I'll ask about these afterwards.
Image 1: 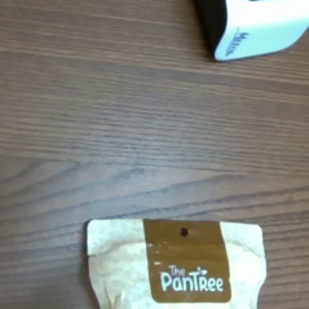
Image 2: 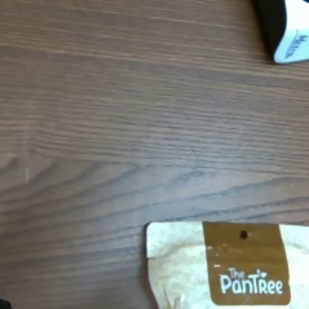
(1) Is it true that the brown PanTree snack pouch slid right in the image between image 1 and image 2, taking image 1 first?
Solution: yes
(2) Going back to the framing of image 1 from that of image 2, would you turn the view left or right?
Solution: right
